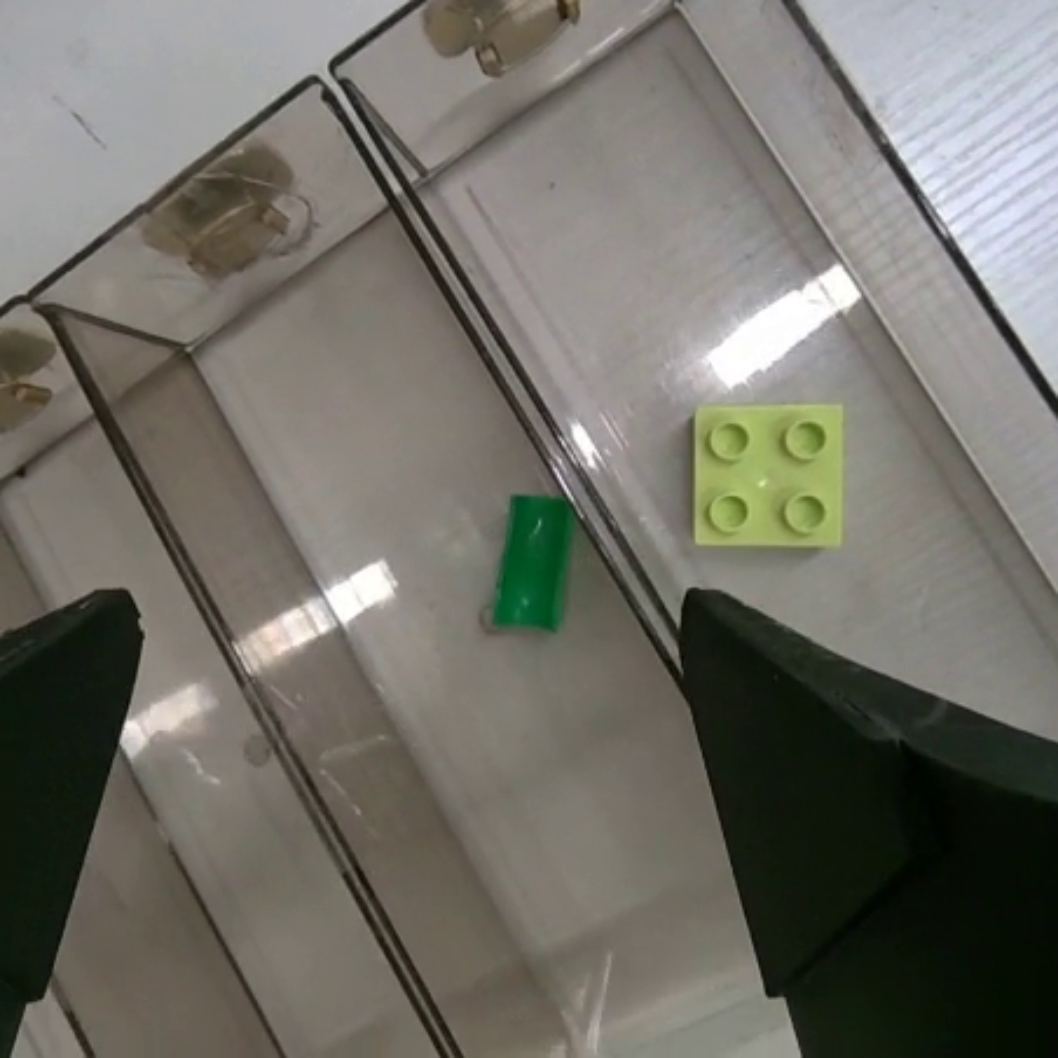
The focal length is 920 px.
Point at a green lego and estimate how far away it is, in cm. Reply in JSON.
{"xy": [766, 459], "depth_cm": 20.2}
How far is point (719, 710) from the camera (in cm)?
13.2
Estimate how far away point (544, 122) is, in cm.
23.3
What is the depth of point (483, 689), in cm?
24.0
